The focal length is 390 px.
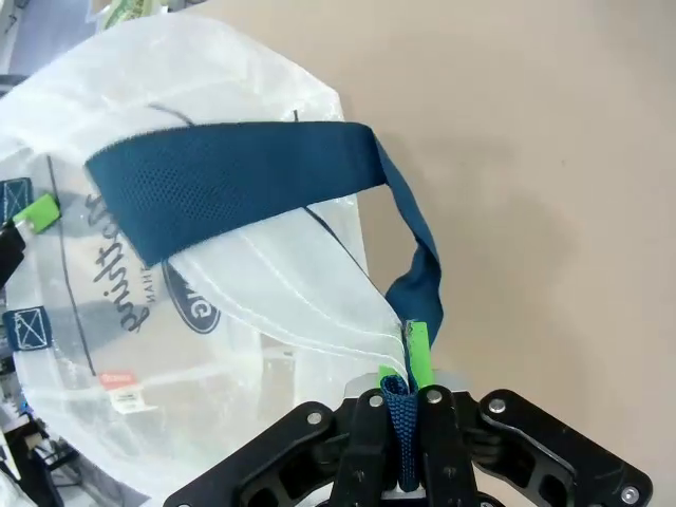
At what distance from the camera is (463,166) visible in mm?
319

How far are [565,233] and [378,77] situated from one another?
0.741ft

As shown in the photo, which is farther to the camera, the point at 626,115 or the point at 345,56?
the point at 345,56

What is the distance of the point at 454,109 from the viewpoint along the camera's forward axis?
0.317m

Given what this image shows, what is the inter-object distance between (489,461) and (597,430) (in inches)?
11.39

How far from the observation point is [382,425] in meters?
0.095

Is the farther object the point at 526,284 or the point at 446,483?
the point at 526,284

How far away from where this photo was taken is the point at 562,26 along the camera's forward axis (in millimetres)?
262

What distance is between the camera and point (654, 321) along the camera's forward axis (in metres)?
0.253

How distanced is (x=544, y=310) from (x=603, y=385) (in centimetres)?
9.5

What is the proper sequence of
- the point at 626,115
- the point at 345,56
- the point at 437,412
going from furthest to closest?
the point at 345,56
the point at 626,115
the point at 437,412

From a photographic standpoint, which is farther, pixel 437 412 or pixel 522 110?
pixel 522 110

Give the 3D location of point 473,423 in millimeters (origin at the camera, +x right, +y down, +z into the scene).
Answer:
(40, 44, 98)

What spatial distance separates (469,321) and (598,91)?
24.3cm

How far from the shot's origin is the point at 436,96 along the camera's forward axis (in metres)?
0.322

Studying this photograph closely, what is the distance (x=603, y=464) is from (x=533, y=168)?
28.3cm

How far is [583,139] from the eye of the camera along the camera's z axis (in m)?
0.270

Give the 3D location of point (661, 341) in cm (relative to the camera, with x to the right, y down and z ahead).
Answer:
(29.5, 6.9, 24.9)

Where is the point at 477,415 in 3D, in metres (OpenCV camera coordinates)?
(0.040, 0.042, 0.097)

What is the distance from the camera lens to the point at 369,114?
35.1cm

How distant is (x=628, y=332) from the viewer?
0.867 ft

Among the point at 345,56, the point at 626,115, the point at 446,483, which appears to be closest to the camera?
the point at 446,483

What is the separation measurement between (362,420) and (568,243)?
27.6 centimetres
